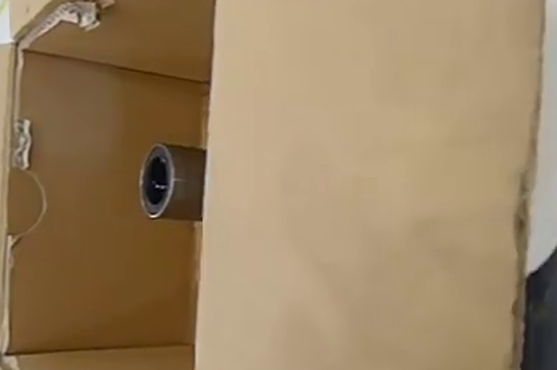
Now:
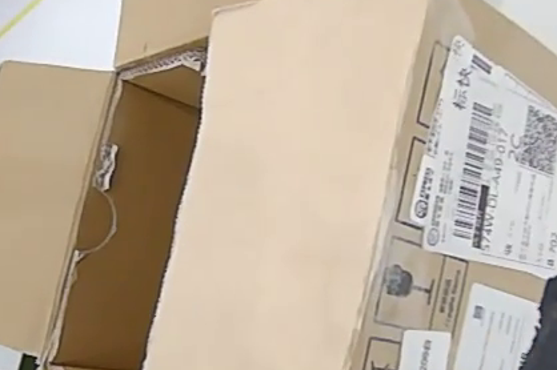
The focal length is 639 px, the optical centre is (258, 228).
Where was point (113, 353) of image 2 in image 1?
[73, 333]
